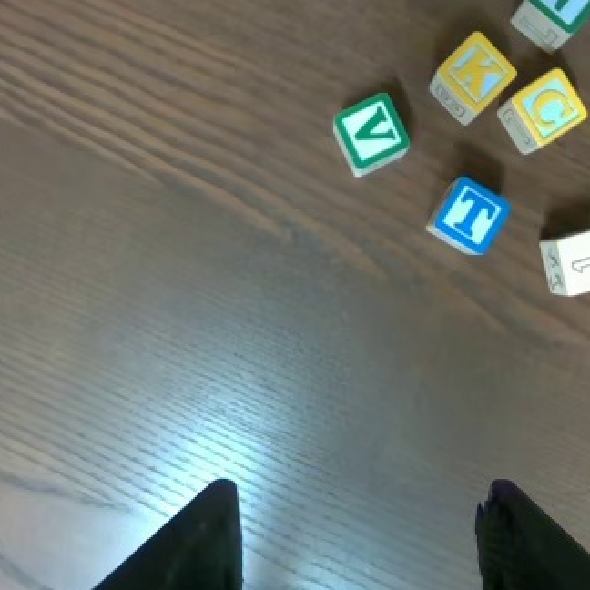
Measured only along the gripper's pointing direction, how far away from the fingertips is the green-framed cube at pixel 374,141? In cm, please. Around 23.1 centimeters forward.
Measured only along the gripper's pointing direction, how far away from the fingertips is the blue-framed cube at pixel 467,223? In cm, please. Around 21.8 centimeters forward.
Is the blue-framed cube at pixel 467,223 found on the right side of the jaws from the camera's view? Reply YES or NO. YES
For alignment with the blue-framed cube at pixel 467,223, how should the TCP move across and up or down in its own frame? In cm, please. You'd move 5.7 centimeters right and 2.3 centimeters down.
